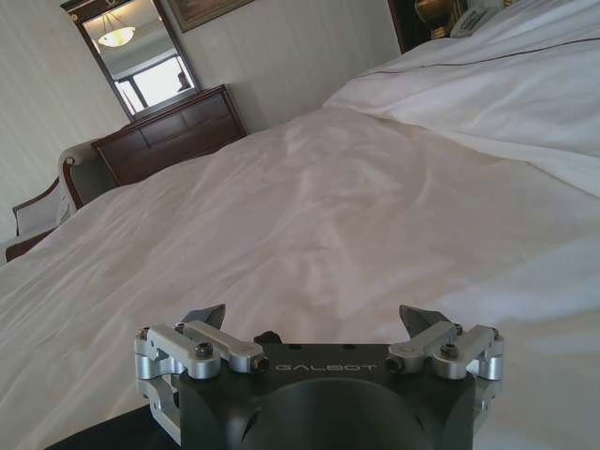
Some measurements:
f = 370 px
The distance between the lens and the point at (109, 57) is 302.5 cm.
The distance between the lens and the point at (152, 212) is 87.6 cm.
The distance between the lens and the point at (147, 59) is 306.9 cm.
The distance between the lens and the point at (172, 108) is 282.0 cm.
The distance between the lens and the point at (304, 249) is 44.6 cm.
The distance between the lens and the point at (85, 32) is 292.5 cm.
